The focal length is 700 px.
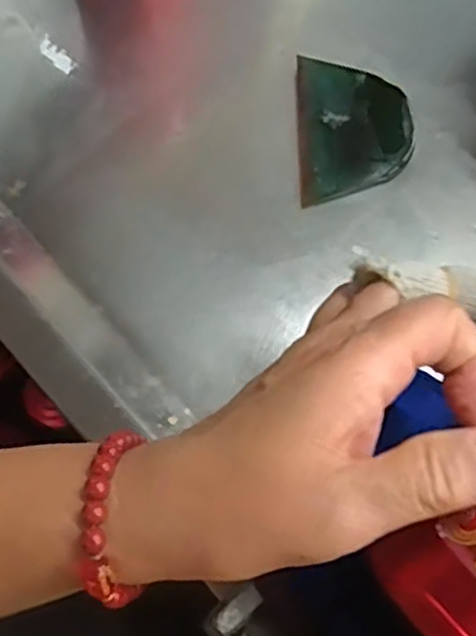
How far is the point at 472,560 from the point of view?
7.81 inches

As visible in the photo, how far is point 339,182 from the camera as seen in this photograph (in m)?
0.367

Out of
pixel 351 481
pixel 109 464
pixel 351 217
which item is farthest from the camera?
pixel 351 217

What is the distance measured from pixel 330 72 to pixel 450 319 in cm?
21.3

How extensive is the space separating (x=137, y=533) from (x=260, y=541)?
40 millimetres

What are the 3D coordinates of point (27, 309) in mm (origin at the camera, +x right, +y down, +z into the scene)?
(-100, -4, 340)

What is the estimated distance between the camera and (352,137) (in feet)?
1.214

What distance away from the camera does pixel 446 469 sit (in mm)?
190

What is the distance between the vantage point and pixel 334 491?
0.186 m

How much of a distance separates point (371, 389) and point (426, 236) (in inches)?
7.19

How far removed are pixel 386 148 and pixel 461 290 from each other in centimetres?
14.6

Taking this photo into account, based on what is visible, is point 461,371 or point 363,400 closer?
point 363,400

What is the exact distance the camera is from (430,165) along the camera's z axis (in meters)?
0.373

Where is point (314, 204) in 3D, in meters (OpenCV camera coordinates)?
(0.040, -0.057, 0.367)

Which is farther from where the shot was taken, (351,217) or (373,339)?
(351,217)

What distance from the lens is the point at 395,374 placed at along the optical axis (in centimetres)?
20.7

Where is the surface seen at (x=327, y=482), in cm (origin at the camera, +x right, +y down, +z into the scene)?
(2.4, 4.5, 18.8)

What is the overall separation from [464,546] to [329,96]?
25.6cm

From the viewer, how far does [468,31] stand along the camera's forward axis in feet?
1.311

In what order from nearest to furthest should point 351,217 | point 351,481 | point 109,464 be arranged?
point 351,481 → point 109,464 → point 351,217

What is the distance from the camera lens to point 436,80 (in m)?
0.387

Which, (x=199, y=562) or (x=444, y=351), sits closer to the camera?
(x=199, y=562)

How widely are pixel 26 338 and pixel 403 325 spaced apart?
0.191m
